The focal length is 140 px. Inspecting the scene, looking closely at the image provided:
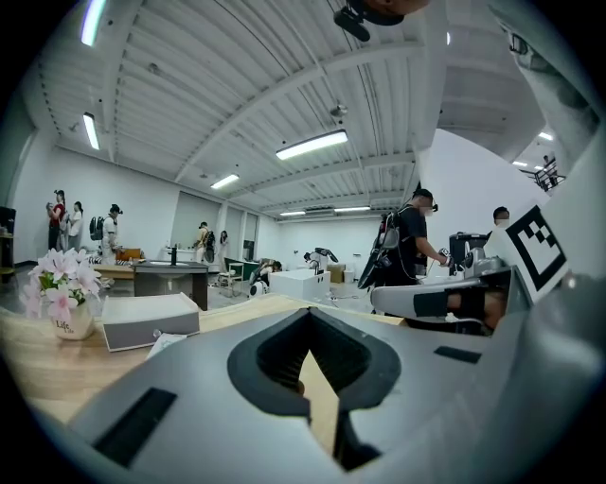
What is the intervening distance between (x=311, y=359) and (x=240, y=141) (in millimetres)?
3016

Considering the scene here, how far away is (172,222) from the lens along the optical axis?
3168 millimetres

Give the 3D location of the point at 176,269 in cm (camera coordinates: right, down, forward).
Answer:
(-126.9, 30.6, 110.2)

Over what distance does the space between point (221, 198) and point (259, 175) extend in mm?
2025

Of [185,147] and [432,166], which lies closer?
[432,166]

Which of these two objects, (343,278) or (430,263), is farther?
(343,278)

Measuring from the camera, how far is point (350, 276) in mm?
4894

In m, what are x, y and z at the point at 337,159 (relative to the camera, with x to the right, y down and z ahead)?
(0.628, -1.610, 2.642)

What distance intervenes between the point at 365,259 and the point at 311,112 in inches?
173.83

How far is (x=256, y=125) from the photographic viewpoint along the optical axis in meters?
1.808

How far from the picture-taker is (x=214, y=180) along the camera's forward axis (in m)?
3.494

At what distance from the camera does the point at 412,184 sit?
109.27 inches

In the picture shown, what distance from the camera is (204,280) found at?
4.584 ft

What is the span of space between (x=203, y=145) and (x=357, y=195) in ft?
13.370

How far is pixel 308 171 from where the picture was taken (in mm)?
3096

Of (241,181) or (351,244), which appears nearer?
(241,181)

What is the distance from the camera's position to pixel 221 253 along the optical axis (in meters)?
4.278

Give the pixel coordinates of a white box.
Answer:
(149, 319)
